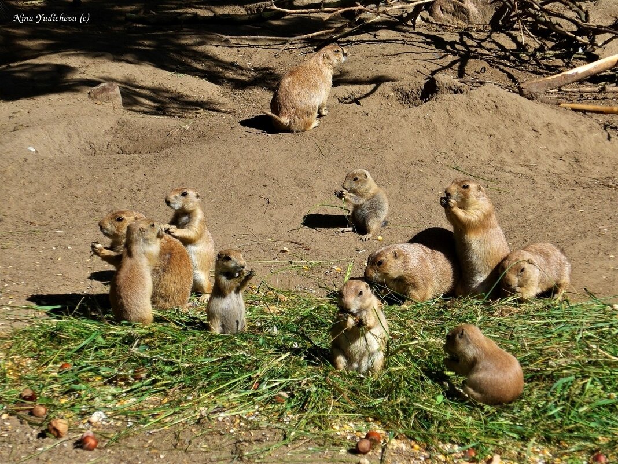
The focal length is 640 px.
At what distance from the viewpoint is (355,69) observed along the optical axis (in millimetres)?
11906

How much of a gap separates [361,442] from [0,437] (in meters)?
2.22

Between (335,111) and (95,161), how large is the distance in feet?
12.6

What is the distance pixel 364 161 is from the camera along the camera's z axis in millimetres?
9016

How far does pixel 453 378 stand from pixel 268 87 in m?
9.06

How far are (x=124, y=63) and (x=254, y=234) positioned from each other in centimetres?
700

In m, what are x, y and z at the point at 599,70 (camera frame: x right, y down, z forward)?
(4.72, -2.63, 10.49)

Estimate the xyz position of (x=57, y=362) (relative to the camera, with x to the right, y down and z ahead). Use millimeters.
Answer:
(-1835, 955, 4707)

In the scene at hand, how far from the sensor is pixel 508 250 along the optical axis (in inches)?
253

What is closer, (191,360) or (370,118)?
(191,360)

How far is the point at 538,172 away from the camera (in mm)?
8680

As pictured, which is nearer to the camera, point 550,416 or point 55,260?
point 550,416

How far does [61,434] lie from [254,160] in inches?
220

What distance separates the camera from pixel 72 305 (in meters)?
5.77

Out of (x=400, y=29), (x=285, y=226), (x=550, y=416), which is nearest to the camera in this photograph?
(x=550, y=416)

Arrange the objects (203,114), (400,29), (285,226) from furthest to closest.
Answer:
(400,29), (203,114), (285,226)

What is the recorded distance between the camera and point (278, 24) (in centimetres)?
1535

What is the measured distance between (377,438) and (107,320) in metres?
2.55

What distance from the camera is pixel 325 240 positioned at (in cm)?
768

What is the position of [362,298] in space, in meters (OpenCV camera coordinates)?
(0.35, 0.44, 4.25)

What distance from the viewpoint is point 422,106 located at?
973 cm

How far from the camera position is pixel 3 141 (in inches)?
375

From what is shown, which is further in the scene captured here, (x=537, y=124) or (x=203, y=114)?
(x=203, y=114)
